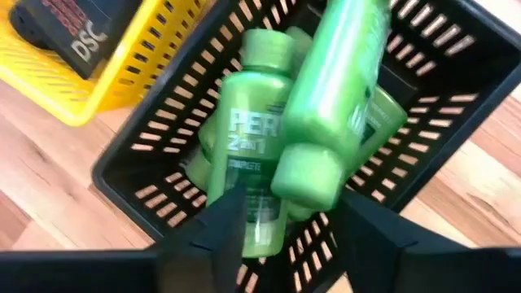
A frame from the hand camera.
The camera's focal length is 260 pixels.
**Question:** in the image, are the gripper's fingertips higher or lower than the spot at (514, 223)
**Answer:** higher

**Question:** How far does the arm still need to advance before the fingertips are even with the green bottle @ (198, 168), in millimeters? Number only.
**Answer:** 32

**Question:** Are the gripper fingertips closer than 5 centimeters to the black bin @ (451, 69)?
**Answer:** no

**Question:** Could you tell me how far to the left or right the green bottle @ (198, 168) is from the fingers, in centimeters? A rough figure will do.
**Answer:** 5 left

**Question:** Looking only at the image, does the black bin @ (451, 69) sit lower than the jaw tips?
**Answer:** no

